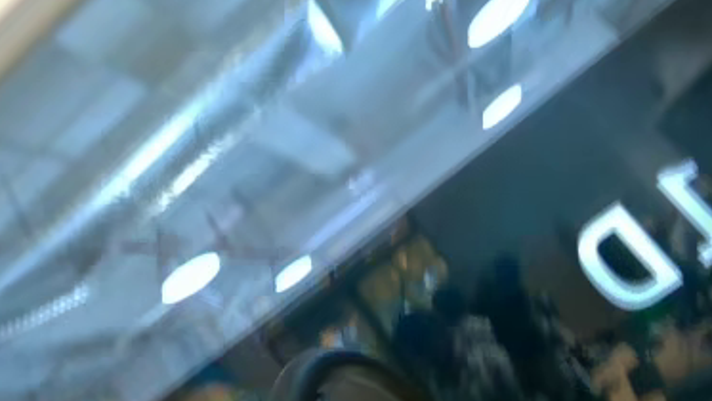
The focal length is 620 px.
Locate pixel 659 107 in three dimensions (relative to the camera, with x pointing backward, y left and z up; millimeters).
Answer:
(-676, -307, 95)

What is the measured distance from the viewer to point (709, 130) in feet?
2.179

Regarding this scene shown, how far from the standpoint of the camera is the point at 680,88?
0.674 meters

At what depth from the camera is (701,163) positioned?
66.2 cm

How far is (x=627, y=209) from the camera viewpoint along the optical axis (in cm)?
66.8

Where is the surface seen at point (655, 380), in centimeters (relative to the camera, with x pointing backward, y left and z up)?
(-64.1, -29.0, -17.7)

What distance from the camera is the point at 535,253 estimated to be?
67.8 centimetres

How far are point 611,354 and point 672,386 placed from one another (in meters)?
0.060

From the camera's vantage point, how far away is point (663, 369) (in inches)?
25.23

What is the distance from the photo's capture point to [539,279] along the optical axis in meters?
0.674

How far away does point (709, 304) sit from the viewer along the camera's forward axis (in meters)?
0.642

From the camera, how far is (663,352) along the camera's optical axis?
643 mm

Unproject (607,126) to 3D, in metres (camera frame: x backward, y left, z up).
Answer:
(-0.683, -0.259, 0.076)
